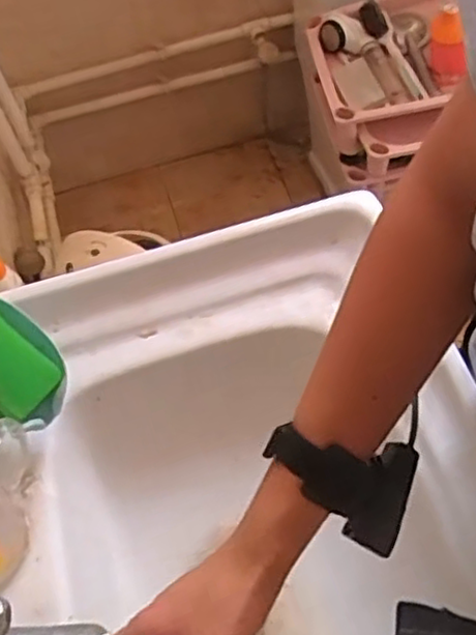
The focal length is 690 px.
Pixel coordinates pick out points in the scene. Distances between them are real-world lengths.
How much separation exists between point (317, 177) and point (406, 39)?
0.71 metres

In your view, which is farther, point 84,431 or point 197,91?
point 197,91

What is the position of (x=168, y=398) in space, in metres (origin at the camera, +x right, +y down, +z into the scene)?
(-0.062, 0.071, 0.628)

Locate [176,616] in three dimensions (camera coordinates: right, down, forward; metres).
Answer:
(-0.037, 0.179, 0.430)

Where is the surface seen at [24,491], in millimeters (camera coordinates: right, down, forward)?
(-169, 137, 567)

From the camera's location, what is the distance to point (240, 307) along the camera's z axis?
0.63m

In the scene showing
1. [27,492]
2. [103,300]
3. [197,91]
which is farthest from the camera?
[197,91]

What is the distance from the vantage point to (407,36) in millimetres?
1149

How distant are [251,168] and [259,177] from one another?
3.7 cm

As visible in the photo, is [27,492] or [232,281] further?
[232,281]

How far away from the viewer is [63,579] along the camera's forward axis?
1.760 feet

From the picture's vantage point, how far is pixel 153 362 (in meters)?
0.61

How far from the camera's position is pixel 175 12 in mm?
1530

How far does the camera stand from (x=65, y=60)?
1516mm

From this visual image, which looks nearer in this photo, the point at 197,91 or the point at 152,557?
the point at 152,557

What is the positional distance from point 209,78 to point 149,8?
20.9 cm

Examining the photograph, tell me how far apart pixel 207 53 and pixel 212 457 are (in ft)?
3.89

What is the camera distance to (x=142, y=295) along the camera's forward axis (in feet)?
2.06

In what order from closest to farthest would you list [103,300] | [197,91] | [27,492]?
[27,492], [103,300], [197,91]

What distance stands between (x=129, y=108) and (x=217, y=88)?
8.56 inches

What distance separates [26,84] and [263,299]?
3.660 feet

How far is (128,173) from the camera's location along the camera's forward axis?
187.8cm

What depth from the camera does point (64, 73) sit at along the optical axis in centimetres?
152.9
